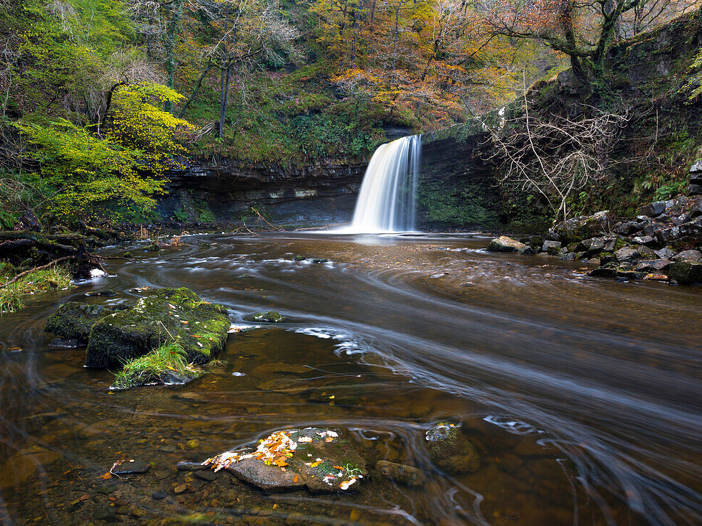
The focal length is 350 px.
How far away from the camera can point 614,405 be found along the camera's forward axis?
2421 mm

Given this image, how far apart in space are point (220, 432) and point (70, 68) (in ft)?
48.5

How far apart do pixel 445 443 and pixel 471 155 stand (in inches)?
649

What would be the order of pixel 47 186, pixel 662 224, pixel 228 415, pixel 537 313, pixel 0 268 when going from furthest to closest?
pixel 47 186 → pixel 662 224 → pixel 0 268 → pixel 537 313 → pixel 228 415

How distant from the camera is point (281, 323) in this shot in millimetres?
4202

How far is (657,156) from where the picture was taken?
10019 mm

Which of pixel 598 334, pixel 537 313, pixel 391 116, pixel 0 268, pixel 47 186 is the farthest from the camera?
pixel 391 116

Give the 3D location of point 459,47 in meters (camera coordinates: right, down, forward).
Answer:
(6.15, -12.23, 19.70)

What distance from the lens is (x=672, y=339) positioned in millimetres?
3601

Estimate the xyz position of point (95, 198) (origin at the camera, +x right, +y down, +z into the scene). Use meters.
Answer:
(-7.45, -1.89, 10.15)

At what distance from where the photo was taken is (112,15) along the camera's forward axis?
53.9 ft

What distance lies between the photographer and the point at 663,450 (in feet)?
6.41

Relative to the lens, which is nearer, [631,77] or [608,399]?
[608,399]

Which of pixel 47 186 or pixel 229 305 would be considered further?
pixel 47 186

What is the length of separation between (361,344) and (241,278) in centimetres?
422

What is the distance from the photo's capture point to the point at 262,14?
652 inches

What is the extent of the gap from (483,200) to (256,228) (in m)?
12.2

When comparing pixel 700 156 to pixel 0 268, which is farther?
pixel 700 156

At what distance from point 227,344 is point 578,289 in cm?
545

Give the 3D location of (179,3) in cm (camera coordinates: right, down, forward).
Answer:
(-828, -1256, 1685)

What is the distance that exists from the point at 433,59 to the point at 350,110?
19.5ft

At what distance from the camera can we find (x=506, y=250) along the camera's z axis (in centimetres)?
1006

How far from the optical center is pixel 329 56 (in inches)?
988
